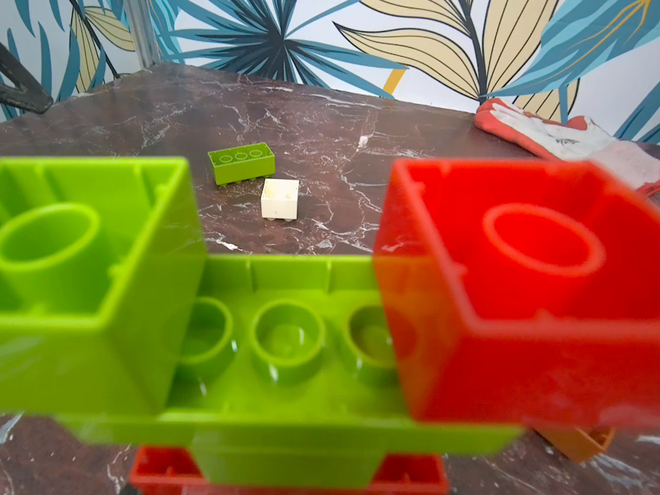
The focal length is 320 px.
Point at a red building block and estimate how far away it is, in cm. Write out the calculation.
Position in the image: (409, 484)
Endpoints: (131, 484), (445, 493)
Size in pixels = √((445 - 131)² + (493 - 484)²) = 314 px
Physical size ≈ 7.0 cm
Distance = focal length × physical size / size in pixels = 320 × 7.0 / 314 = 7.1 cm
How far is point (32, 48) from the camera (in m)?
0.514
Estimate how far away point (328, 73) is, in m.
0.561
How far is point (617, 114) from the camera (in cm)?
43.3
